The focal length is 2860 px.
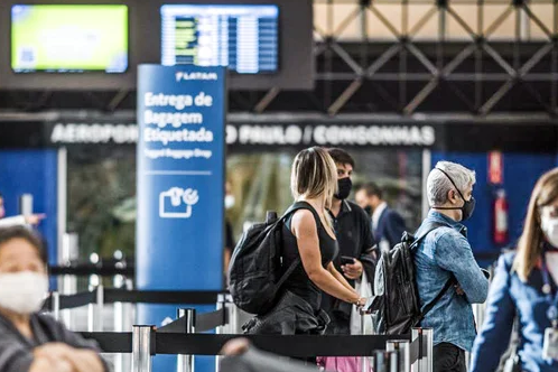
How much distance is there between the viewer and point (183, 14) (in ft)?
84.7

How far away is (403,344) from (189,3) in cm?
1359

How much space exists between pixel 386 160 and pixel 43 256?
41778mm

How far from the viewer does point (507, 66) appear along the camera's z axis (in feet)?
159

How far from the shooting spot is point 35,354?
8.43 metres

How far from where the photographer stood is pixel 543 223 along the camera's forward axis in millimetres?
9530

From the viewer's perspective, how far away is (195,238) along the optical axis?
22802 mm

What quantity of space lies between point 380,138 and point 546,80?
3103mm

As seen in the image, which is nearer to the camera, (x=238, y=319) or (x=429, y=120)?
(x=238, y=319)

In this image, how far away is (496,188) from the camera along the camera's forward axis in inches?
1965

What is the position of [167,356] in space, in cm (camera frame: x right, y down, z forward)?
(-85, 131, 2191)

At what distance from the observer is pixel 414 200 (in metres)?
51.0

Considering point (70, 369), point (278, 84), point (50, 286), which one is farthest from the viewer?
point (50, 286)

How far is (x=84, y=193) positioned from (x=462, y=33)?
7.34m

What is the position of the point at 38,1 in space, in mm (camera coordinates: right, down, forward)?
(-2185, -1676, 26022)

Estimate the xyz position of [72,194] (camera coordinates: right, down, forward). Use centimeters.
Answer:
(-372, 15, 5145)

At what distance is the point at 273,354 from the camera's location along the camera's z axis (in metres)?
13.6

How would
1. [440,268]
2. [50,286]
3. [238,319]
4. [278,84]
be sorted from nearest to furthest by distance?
[440,268] → [238,319] → [278,84] → [50,286]

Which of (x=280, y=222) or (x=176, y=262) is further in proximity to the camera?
(x=176, y=262)

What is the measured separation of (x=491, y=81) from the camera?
167ft

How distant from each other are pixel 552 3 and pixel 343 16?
12.1 feet

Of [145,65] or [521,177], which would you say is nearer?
[145,65]

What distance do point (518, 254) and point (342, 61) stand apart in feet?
136
